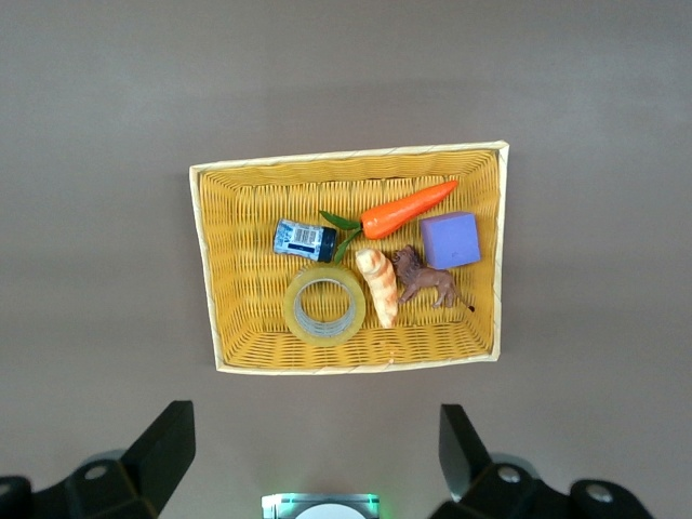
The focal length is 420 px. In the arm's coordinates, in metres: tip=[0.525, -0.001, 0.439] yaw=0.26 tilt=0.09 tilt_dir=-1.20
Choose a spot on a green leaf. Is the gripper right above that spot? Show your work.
Green leaf: pixel (344, 224)
Going straight down, the gripper lands at: (334, 244)
Offset right in the image ≈ 0.014 m
Offset up in the image ≈ 0.025 m
Image right, in the arm's axes = (cos(yaw), sin(yaw)) = (cos(0.26), sin(0.26)) = (0.966, 0.257)
Image up, in the arm's axes = (-sin(yaw), cos(yaw)) = (-0.257, 0.966)
Move = offset right × image right + offset up × image up = 0.014 × (0.966, 0.257) + 0.025 × (-0.257, 0.966) = (0.007, 0.028) m
Target = tip + move = (0.525, -0.001) + (0.007, 0.028) = (0.532, 0.027) m
Distance to move = √(0.007² + 0.028²) = 0.029 m
Lined up (within 0.02 m)? 0.029 ≥ 0.02, so no
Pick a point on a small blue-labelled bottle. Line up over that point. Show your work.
Small blue-labelled bottle: pixel (314, 242)
Going straight down, the gripper lands at: (334, 244)
Offset right in the image ≈ -0.026 m
Offset up in the image ≈ 0.005 m
Image right, in the arm's axes = (cos(yaw), sin(yaw)) = (cos(0.26), sin(0.26)) = (0.966, 0.257)
Image up, in the arm's axes = (-sin(yaw), cos(yaw)) = (-0.257, 0.966)
Move = offset right × image right + offset up × image up = -0.026 × (0.966, 0.257) + 0.005 × (-0.257, 0.966) = (-0.026, -0.002) m
Target = tip + move = (0.525, -0.001) + (-0.026, -0.002) = (0.499, -0.003) m
Distance to move = √((-0.026)² + (-0.002)²) = 0.026 m
Already lined up (within 0.02 m)? 0.026 ≥ 0.02, so no
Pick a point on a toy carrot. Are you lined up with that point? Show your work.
Toy carrot: pixel (381, 221)
Going straight down, the gripper lands at: (334, 244)
Offset right in the image ≈ 0.062 m
Offset up in the image ≈ 0.030 m
Image right, in the arm's axes = (cos(yaw), sin(yaw)) = (cos(0.26), sin(0.26)) = (0.966, 0.257)
Image up, in the arm's axes = (-sin(yaw), cos(yaw)) = (-0.257, 0.966)
Move = offset right × image right + offset up × image up = 0.062 × (0.966, 0.257) + 0.030 × (-0.257, 0.966) = (0.052, 0.045) m
Target = tip + move = (0.525, -0.001) + (0.052, 0.045) = (0.577, 0.044) m
Distance to move = √(0.052² + 0.045²) = 0.069 m
Lined up (within 0.02 m)? 0.069 ≥ 0.02, so no
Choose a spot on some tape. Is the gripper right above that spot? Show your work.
Tape: pixel (316, 332)
Going straight down, the gripper lands at: (334, 244)
Offset right in the image ≈ -0.026 m
Offset up in the image ≈ -0.122 m
Image right, in the arm's axes = (cos(yaw), sin(yaw)) = (cos(0.26), sin(0.26)) = (0.966, 0.257)
Image up, in the arm's axes = (-sin(yaw), cos(yaw)) = (-0.257, 0.966)
Move = offset right × image right + offset up × image up = -0.026 × (0.966, 0.257) + (-0.122) × (-0.257, 0.966) = (0.006, -0.125) m
Target = tip + move = (0.525, -0.001) + (0.006, -0.125) = (0.531, -0.126) m
Distance to move = √(0.006² + (-0.125)²) = 0.125 m
Lined up (within 0.02 m)? 0.125 ≥ 0.02, so no
